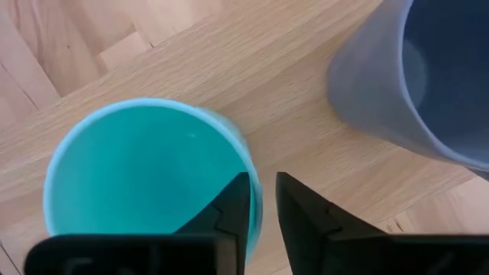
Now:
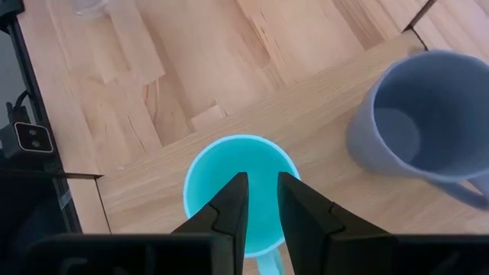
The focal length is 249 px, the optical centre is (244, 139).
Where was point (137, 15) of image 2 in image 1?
out of view
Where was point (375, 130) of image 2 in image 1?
[403, 83]
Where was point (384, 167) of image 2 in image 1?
[392, 138]
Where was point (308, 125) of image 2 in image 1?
[272, 63]
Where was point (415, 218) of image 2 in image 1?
[403, 184]
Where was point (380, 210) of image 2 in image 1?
[364, 177]
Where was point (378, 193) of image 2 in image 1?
[363, 156]
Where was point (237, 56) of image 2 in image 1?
out of view
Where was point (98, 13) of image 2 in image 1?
out of view
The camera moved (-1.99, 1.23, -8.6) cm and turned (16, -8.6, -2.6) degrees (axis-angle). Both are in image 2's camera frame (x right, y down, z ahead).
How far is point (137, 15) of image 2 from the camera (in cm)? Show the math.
Same point in image 1: out of view, so can't triangulate
Estimated depth ≈ 37.9 cm
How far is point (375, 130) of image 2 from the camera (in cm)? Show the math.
Same point in image 1: (403, 83)
Lens distortion: small
With the camera's turn undone = (403, 83) rotated by (-16, 8.6, 2.6) degrees = (459, 160)
Disparity in x = 459 - 375 = 84 px
Pixels from centre = 459 - 244 = 215 px
Depth = (focal length × move right - pixels from centre × move ahead) / disparity = (249 × (-1.99) - 215 × (-8.6)) / 84 = (-495.51 - (-1849)) / 84 = 1353.49 / 84 = 16.1 cm
